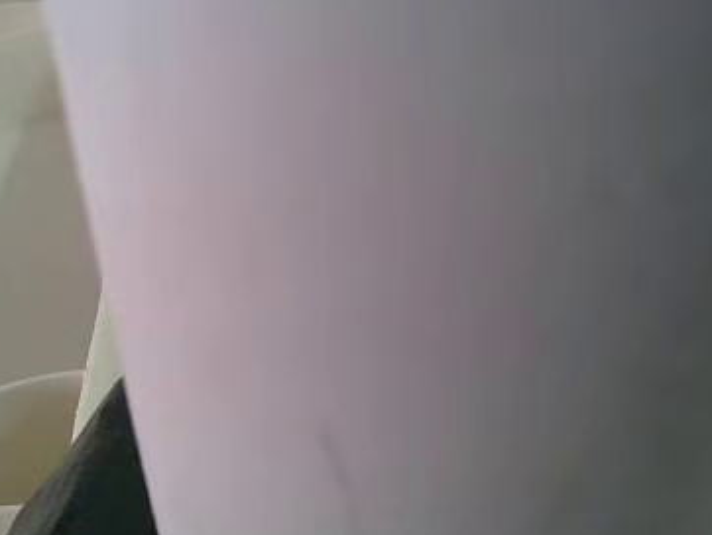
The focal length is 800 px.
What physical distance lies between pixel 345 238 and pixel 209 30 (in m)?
0.014

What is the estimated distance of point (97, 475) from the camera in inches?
2.42

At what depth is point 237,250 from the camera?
5.0cm

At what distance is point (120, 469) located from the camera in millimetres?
62

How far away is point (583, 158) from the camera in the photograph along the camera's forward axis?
0.147ft

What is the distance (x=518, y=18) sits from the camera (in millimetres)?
42

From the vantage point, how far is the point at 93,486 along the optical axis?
0.061 meters

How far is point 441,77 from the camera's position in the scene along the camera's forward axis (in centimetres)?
4.3

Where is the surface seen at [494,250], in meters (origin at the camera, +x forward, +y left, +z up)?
(0.047, -0.008, 0.001)

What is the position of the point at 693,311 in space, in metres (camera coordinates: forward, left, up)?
(0.050, -0.021, -0.003)

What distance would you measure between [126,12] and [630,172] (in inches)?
1.20

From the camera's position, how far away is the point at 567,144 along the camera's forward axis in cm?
4.4

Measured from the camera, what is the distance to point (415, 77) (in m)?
0.043

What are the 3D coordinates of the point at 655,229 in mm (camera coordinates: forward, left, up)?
(47, -17, 2)
